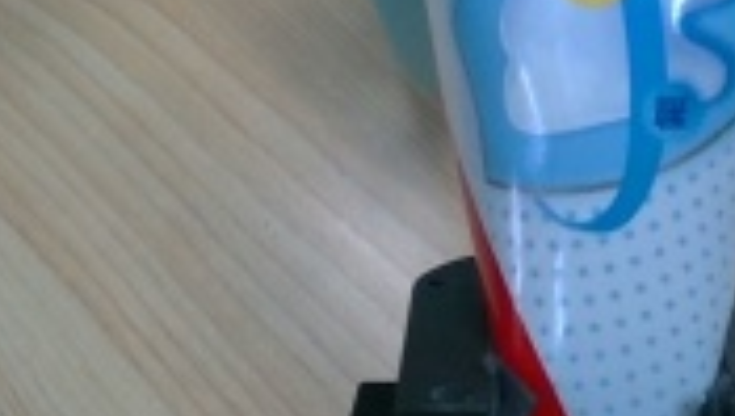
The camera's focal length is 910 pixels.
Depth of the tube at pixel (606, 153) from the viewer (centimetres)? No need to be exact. Maybe 7 centimetres.
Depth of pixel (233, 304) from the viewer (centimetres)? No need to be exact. Maybe 24 centimetres.
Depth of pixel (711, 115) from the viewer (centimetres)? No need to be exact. Maybe 7 centimetres.
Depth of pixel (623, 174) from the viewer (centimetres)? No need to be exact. Maybe 7 centimetres.
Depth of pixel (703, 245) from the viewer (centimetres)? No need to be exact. Maybe 7 centimetres.
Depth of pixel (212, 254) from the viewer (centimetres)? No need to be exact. Maybe 25 centimetres.
